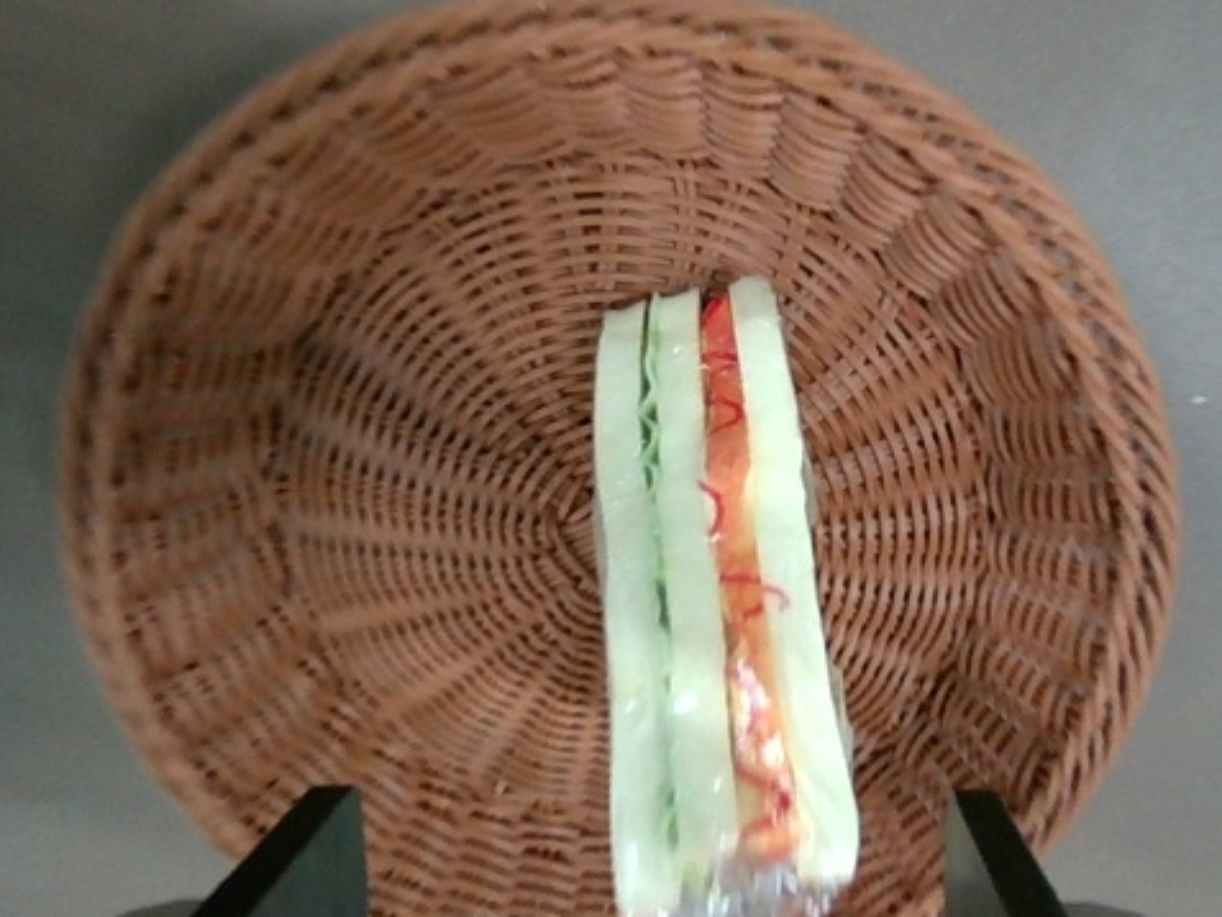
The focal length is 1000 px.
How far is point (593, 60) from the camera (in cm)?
23.1
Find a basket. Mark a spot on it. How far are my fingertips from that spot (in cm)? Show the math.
Where the fingertips would meet: pixel (663, 803), depth ≈ 16.3 cm
Basket: pixel (349, 446), depth ≈ 29.2 cm
Forward = object depth − fingertip depth = 29.2 − 16.3 = 12.9 cm
Right of the fingertips ≈ -10.2 cm
Down from the fingertips ≈ -6.4 cm
Distance = √(forward² + right² + down²) = √(12.9² + (-10.2)² + (-6.4)²) = 17.6 cm
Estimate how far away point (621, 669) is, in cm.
21.8
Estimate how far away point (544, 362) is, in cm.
28.0
